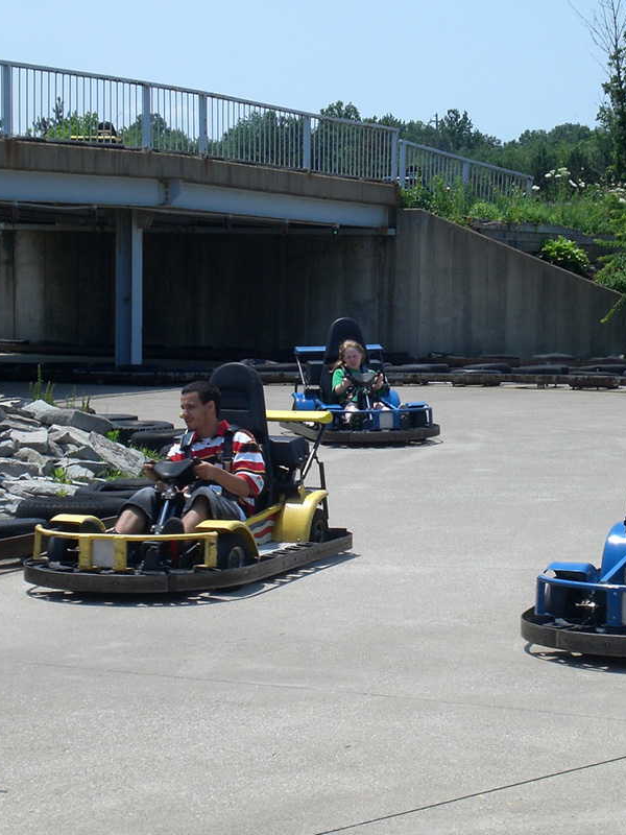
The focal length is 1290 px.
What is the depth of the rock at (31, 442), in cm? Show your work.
Edges: (9, 435), (48, 436)
Physical size ≈ 34.3 cm
Apparent size = √((48 - 9)² + (436 - 435)²) = 39 px
Distance from the camera = focal length · physical size / apparent size = 1290 · 34.3 / 39 = 1134.5 cm
